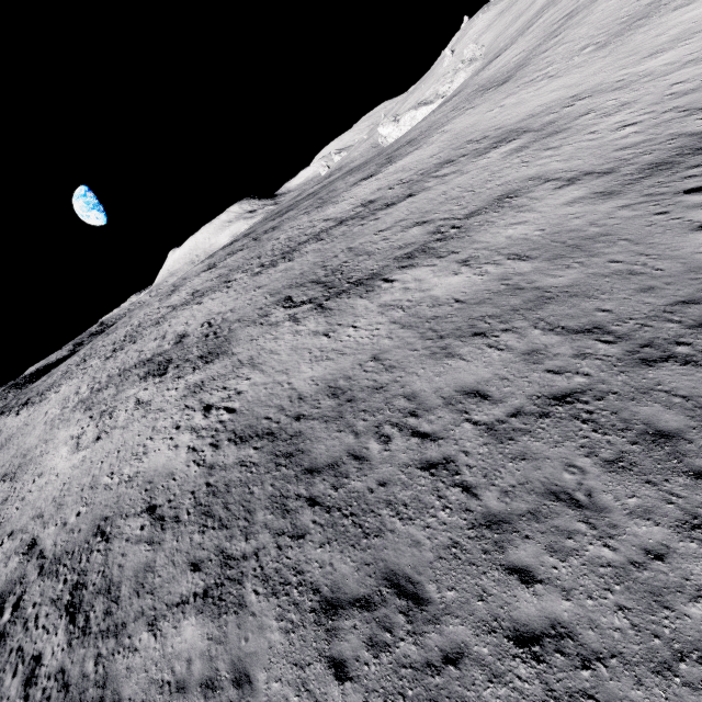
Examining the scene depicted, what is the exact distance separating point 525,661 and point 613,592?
6.43 feet

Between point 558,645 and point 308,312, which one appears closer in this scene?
point 558,645

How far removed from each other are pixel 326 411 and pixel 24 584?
47.4 feet

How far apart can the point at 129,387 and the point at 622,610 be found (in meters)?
33.2

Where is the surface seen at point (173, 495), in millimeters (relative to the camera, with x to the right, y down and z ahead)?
(-7101, 5782, 14070)

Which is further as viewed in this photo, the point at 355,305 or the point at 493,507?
the point at 355,305

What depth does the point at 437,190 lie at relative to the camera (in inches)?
1135

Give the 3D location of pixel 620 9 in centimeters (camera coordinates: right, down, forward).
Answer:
(2728, -3462, 3556)

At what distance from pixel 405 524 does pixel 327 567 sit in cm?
224

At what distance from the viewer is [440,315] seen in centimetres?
1529

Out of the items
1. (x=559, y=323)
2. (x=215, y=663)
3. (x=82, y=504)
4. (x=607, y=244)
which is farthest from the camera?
(x=82, y=504)

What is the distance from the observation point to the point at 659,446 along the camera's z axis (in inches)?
303

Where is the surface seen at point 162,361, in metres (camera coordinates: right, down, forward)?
(-16.26, 0.90, 30.34)

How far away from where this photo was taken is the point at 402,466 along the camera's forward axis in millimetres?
10164

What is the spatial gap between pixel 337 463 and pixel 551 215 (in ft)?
52.6

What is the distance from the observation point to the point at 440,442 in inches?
403

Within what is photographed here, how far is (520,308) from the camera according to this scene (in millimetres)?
13281

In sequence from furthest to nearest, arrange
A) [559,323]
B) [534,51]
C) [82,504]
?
1. [534,51]
2. [82,504]
3. [559,323]

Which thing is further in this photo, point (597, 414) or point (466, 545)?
point (597, 414)

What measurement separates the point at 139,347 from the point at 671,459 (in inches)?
1819

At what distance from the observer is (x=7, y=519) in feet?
70.5

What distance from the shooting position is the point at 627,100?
76.9ft

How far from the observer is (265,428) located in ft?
48.1
